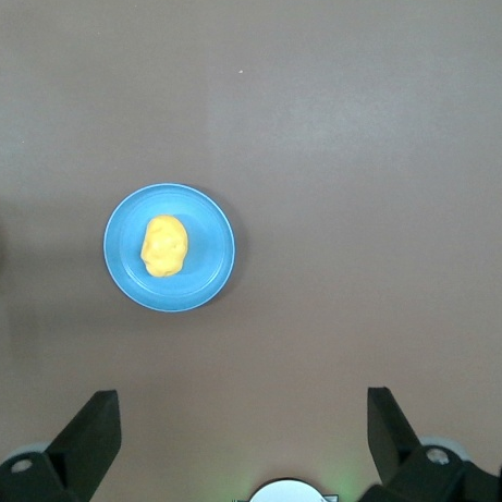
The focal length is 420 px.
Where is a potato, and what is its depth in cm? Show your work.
Pixel: (166, 246)
Opposite edges: (164, 215), (164, 277)
Size in pixels = 277 − 215 = 62 px
Actual size ≈ 9.1 cm
Depth = focal length × actual size / size in pixels = 420 × 9.1 / 62 = 61.6 cm
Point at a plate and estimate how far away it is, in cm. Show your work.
Pixel: (129, 267)
Opposite edges: (103, 247), (235, 247)
Size in pixels = 235 − 103 = 132 px
Actual size ≈ 20.3 cm
Depth = focal length × actual size / size in pixels = 420 × 20.3 / 132 = 64.6 cm
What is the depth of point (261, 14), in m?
0.607
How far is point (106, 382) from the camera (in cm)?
70.7
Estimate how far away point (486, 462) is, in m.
0.743
